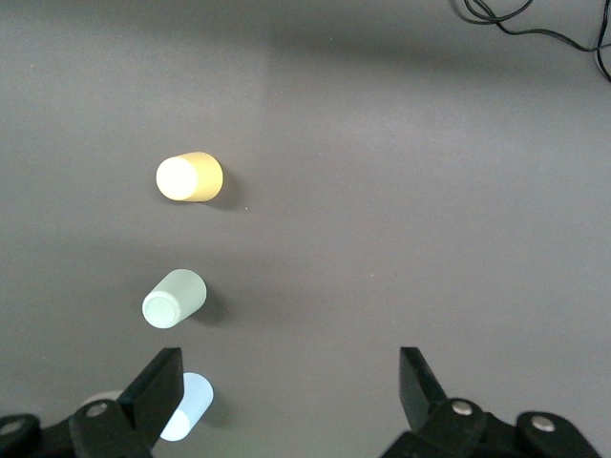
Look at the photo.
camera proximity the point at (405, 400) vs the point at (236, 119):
The point at (405, 400)
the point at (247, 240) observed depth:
58.4 centimetres
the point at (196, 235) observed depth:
58.7 centimetres
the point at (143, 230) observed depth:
59.1 centimetres
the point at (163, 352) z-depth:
14.3 centimetres
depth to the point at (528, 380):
59.7 centimetres
